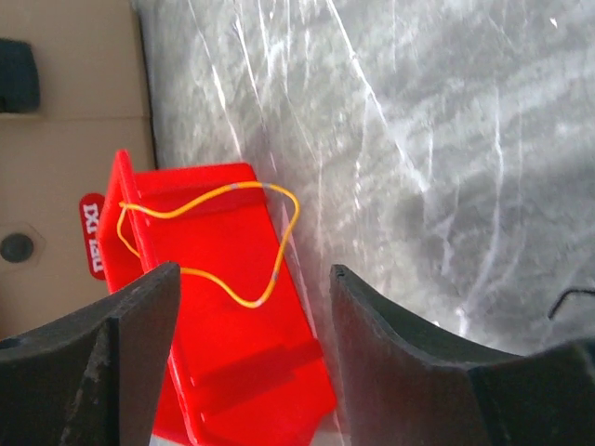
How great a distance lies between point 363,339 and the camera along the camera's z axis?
97 mm

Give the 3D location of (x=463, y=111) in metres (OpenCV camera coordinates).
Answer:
(0.053, -0.036, 0.133)

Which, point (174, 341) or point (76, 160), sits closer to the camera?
point (174, 341)

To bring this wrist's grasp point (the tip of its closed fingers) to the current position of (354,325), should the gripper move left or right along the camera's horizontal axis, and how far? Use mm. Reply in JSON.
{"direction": "right", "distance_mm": 31}

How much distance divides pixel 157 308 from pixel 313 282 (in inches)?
4.32

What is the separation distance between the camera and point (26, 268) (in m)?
0.308

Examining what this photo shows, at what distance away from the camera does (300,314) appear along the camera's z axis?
0.716 ft

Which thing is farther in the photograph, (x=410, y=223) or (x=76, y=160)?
(x=76, y=160)

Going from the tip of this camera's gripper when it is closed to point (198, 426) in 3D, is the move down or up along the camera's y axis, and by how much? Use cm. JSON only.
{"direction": "down", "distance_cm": 6.6}

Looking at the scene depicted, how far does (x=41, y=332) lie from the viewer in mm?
79

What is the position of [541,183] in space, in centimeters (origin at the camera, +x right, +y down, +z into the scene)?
(6.9, -1.1, 11.8)

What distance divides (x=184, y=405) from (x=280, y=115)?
146 millimetres

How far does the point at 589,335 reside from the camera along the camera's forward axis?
11.5 cm

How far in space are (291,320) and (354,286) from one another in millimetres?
103

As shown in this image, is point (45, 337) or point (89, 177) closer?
point (45, 337)

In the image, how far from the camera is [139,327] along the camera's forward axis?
10.0cm

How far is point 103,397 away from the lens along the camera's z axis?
7.8cm

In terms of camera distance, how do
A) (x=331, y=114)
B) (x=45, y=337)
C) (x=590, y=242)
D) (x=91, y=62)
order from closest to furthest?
1. (x=45, y=337)
2. (x=590, y=242)
3. (x=331, y=114)
4. (x=91, y=62)

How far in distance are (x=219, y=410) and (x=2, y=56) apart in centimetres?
27.8

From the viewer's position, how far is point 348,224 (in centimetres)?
18.5

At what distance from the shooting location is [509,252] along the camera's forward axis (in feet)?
0.422

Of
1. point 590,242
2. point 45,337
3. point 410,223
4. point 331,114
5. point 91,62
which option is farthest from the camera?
point 91,62

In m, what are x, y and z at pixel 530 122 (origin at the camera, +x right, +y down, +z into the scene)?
(0.065, -0.028, 0.117)

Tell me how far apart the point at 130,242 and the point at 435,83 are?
21.5 cm

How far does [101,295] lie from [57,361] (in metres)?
0.324

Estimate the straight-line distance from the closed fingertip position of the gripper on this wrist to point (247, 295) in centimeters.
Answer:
5.6

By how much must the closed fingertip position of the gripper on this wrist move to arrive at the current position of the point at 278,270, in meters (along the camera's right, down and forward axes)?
(0.006, 0.008, 0.072)
